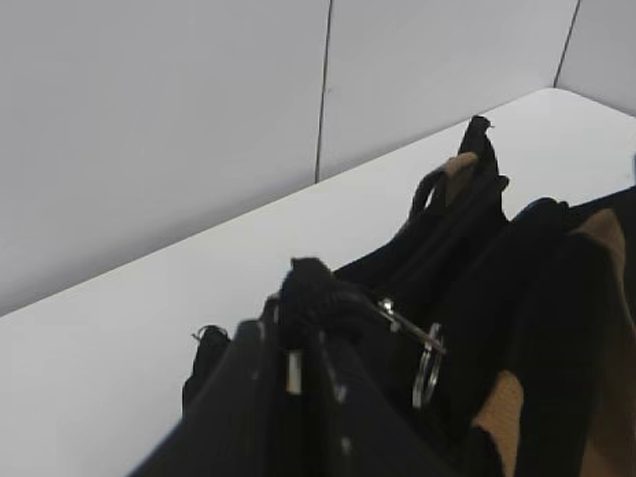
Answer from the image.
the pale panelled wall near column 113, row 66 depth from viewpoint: 46.7 cm
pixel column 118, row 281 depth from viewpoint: 51.8 cm
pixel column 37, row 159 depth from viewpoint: 46.3 cm
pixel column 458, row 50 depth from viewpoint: 75.5 cm
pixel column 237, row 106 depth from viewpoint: 56.9 cm
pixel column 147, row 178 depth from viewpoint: 54.1 cm
